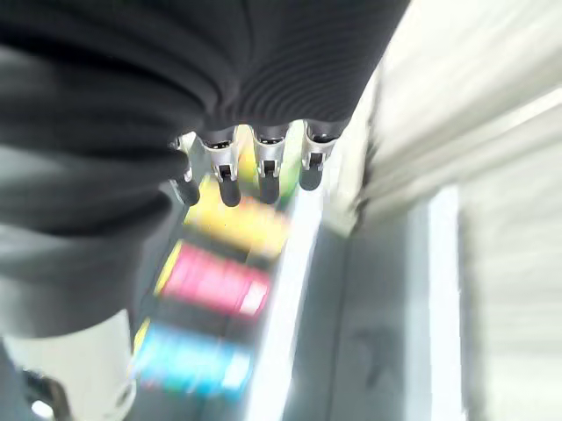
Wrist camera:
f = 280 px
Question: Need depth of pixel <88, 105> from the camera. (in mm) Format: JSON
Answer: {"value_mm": 44}

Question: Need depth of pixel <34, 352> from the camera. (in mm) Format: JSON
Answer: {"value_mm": 74}

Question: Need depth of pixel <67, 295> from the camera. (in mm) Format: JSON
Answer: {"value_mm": 61}

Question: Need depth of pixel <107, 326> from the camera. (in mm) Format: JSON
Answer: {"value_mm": 78}

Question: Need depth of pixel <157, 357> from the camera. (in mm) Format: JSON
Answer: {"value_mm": 409}

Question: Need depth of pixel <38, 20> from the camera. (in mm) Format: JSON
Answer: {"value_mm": 38}

